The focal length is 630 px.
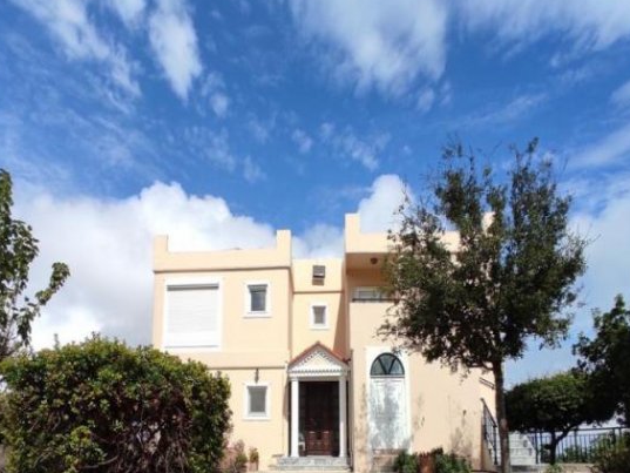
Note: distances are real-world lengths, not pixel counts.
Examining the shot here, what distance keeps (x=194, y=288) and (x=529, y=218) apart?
12675mm

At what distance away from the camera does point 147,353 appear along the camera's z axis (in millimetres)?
8692

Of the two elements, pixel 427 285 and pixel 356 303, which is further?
pixel 356 303

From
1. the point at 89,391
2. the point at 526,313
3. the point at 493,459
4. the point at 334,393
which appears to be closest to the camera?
the point at 89,391

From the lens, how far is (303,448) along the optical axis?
771 inches

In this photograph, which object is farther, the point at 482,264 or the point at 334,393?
the point at 334,393

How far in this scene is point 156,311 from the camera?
21283mm

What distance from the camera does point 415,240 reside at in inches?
513

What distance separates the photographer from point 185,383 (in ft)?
29.2

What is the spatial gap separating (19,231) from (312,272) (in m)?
11.7

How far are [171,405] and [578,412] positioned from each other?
15190 mm

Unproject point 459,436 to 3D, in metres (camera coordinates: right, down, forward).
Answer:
(4.00, 5.54, 17.43)

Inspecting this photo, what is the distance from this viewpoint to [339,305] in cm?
2260

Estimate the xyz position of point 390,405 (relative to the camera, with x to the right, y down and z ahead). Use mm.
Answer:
(2143, 4829, 17942)

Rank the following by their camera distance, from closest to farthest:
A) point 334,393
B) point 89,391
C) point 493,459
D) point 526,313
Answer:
point 89,391
point 526,313
point 493,459
point 334,393

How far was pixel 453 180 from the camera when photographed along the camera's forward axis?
12.8 metres

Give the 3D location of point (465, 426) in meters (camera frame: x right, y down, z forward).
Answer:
(4.17, 5.29, 17.49)

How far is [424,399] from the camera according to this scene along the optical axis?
58.3 ft

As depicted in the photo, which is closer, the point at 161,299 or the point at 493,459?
the point at 493,459

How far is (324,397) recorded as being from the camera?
2021 cm

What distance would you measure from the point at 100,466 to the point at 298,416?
1201cm

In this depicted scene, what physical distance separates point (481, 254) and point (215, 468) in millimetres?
6200

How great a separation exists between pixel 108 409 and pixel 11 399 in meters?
1.31
